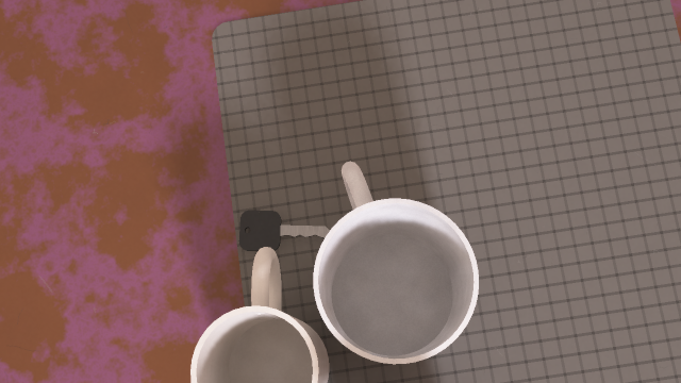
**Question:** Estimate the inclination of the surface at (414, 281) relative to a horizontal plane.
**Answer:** 0°.

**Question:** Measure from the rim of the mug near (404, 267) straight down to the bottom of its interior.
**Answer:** 4 in.

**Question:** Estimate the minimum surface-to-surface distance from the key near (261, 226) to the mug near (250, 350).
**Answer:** 1 in.

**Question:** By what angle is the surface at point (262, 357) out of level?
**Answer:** 0°.

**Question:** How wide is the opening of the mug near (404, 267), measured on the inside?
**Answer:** 3 in.

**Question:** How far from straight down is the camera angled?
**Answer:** 12°.

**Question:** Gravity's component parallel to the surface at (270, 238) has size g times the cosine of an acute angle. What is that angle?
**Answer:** 90°.

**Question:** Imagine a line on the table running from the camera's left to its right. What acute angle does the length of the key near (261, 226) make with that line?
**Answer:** 2°.

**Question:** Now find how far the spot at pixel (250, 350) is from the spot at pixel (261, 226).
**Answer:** 3 in.

